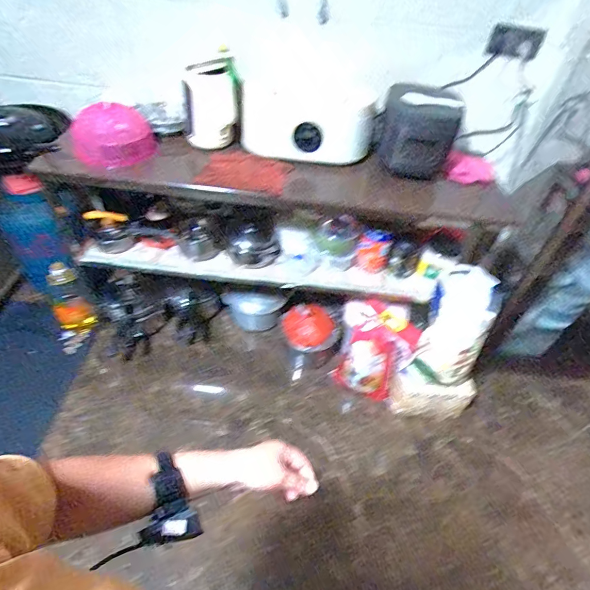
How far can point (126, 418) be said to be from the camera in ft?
5.271

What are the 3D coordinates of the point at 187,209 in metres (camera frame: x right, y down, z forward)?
(-0.396, -0.316, 1.495)

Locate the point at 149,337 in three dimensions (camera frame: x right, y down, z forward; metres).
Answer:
(-0.632, 0.182, 1.764)

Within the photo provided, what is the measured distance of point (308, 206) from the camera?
1.404 metres

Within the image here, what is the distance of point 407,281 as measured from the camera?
1588 millimetres

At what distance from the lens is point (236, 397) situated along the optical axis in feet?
5.461

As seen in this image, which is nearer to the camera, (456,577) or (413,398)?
(456,577)

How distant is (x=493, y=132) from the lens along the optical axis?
1538 millimetres

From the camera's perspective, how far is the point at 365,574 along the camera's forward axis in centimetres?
127.9

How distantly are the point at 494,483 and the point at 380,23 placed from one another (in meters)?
1.682

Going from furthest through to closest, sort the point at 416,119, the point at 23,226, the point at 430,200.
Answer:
the point at 23,226
the point at 430,200
the point at 416,119

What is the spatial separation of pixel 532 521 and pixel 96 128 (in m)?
1.951

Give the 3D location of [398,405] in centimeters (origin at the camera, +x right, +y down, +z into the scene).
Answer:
(41.7, 44.4, 164.0)

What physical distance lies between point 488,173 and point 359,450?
1.114m

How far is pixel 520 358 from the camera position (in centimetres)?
182.8

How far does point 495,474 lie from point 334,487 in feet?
2.035

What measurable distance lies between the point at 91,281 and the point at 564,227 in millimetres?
1772

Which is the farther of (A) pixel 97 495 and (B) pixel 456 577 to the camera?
(B) pixel 456 577

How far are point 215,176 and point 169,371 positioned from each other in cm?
87.1

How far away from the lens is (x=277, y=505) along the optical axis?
4.610 ft

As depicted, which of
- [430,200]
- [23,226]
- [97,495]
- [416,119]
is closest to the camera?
[97,495]

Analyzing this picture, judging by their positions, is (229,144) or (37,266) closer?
(229,144)

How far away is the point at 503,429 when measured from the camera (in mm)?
1671
